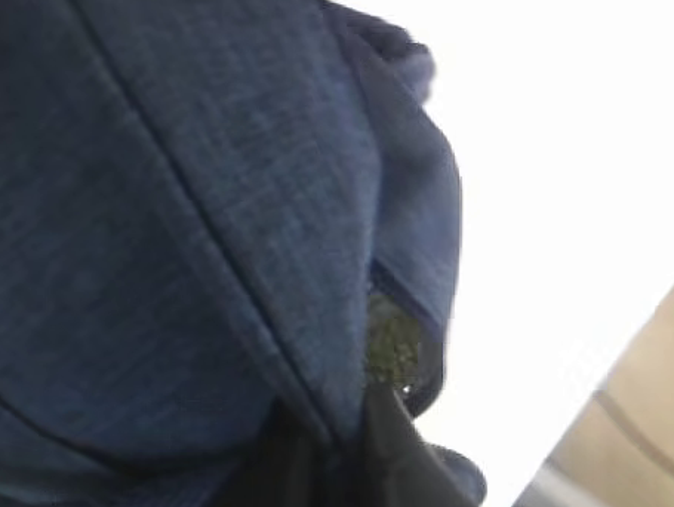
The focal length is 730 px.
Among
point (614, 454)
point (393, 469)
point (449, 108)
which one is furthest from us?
point (614, 454)

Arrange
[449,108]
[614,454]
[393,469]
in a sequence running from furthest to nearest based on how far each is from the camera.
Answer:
[614,454]
[449,108]
[393,469]

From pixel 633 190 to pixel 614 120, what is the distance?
0.146 feet

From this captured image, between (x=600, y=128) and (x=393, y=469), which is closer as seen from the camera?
(x=393, y=469)

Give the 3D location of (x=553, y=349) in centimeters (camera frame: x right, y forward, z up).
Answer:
(12.6, 42.8, -5.5)

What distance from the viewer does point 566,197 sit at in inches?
17.23

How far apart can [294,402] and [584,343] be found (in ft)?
1.22

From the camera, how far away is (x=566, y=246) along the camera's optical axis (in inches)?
17.15

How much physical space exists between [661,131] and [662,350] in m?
1.14

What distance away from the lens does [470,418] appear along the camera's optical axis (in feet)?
1.33

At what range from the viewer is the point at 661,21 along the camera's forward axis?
1.551 feet

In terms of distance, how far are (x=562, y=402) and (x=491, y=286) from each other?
3.20 inches

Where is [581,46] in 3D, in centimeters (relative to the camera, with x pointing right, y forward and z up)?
(14.8, 44.8, 12.6)

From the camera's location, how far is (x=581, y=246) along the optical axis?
0.44m

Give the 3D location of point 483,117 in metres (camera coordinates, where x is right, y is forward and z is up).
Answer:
(0.084, 0.419, 0.078)

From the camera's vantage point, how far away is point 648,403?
144.7cm

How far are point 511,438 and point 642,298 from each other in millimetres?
124

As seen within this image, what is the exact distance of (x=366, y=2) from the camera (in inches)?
15.60

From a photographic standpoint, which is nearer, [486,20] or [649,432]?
[486,20]

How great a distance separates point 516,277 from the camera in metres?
0.42

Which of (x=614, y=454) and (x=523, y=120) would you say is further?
(x=614, y=454)

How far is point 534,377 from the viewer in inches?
16.60
